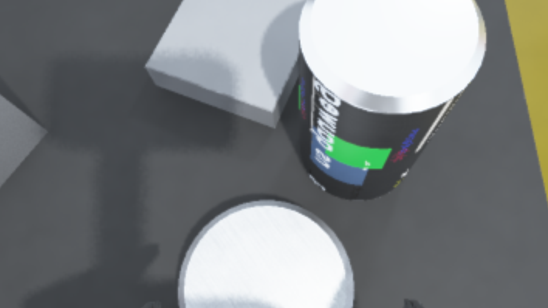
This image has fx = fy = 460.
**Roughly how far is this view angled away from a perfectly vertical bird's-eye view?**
21°

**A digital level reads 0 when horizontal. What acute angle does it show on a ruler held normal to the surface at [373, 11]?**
90°

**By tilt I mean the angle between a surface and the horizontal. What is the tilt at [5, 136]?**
90°

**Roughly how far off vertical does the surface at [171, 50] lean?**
90°

